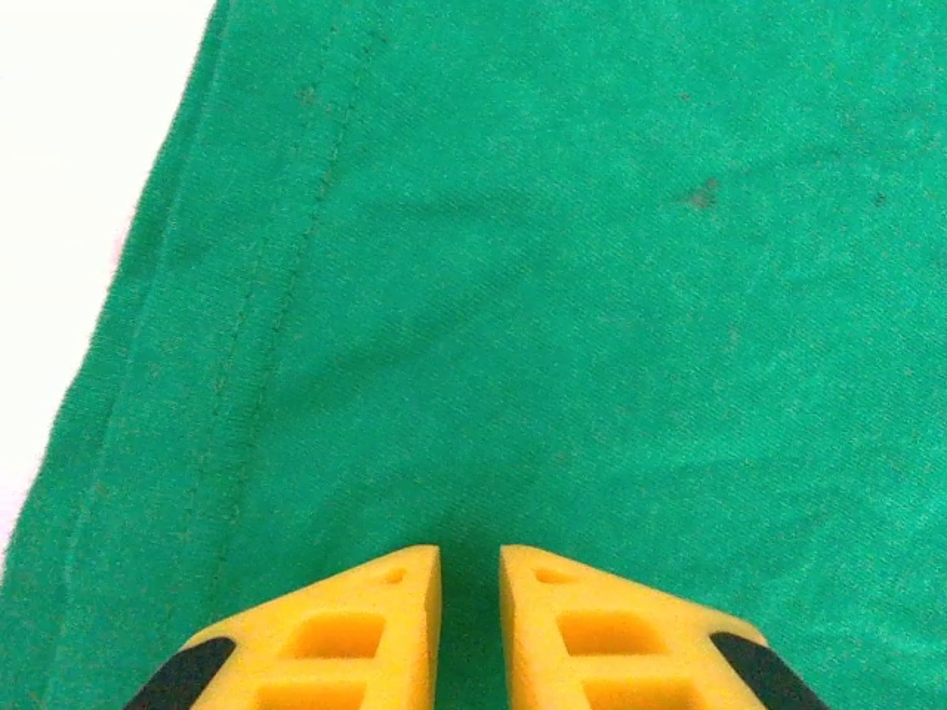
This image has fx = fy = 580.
The side offset from the fingertips to the green cloth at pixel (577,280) works out to 0.018 m right.
For pointing at the green cloth, the required shift in the wrist image is up.
The forward distance from the fingertips along the gripper's axis to the green cloth is 0.024 m.
